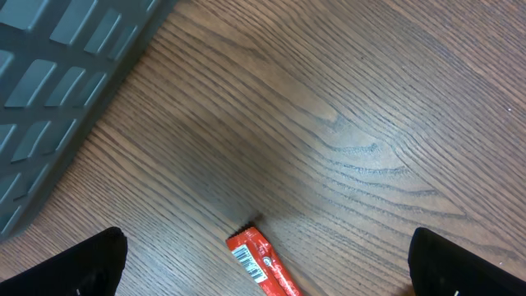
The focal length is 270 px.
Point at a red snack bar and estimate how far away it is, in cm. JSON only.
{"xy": [251, 247], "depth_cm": 21.5}
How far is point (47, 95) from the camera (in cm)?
13.8
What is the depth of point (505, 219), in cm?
21.3
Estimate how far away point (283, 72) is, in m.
0.212
